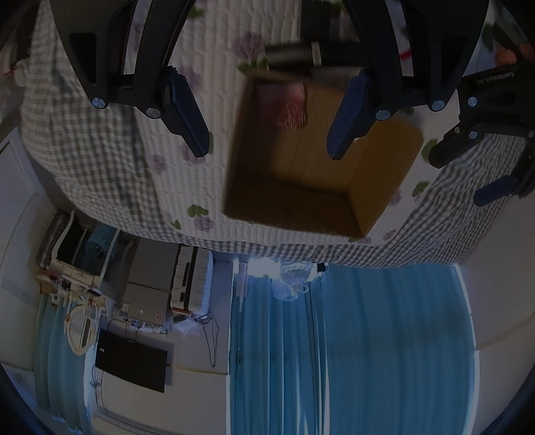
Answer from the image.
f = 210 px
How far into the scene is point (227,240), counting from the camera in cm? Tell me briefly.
Point (227,240) lies at roughly 46.3 centimeters from the camera.
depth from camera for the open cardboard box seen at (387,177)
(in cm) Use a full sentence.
The picture puts the open cardboard box seen at (387,177) at a depth of 25.4 centimeters.
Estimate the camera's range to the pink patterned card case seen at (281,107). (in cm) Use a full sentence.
Measured from the camera, the pink patterned card case seen at (281,107) is 27.2 centimeters away.
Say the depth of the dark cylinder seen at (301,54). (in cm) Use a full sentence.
The dark cylinder seen at (301,54) lies at roughly 20.2 centimeters from the camera.
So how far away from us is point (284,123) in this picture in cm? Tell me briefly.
Point (284,123) sits 29.0 centimeters from the camera.
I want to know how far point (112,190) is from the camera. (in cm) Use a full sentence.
The estimated depth of point (112,190) from the camera is 33.9 centimeters.
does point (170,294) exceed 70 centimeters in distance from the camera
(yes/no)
Yes.
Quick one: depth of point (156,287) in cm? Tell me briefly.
The distance between the lens and point (156,287) is 141.3 centimeters.
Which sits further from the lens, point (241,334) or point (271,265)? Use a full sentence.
Of the two, point (271,265) and point (241,334), the farther is point (271,265).
